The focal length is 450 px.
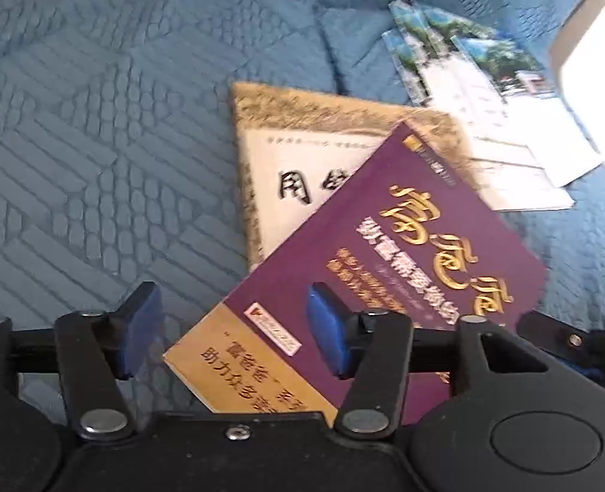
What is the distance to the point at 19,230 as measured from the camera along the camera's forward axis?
20.2 cm

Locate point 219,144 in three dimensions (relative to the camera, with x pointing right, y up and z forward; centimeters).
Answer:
(-5.1, 6.3, 27.3)

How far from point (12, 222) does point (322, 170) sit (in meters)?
0.19

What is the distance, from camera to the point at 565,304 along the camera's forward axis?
347mm

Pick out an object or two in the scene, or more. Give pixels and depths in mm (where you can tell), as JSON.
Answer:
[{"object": "sofa", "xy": [49, 94], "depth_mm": 241}, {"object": "purple book", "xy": [395, 262]}]

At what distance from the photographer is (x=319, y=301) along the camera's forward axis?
0.13 meters

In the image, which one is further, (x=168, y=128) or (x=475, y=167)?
(x=475, y=167)

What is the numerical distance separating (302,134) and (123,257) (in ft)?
0.47

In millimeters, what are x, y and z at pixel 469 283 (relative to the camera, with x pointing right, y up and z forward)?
(103, -25, 265)

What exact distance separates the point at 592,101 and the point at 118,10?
64.9 cm

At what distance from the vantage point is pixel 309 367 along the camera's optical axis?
206 millimetres

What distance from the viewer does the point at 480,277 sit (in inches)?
10.68

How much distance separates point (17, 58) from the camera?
9.49 inches

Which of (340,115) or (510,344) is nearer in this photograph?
(510,344)

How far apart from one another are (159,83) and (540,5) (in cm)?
49.8

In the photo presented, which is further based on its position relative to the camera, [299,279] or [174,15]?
[174,15]

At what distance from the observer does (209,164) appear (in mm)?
264

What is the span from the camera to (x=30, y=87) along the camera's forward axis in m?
0.24
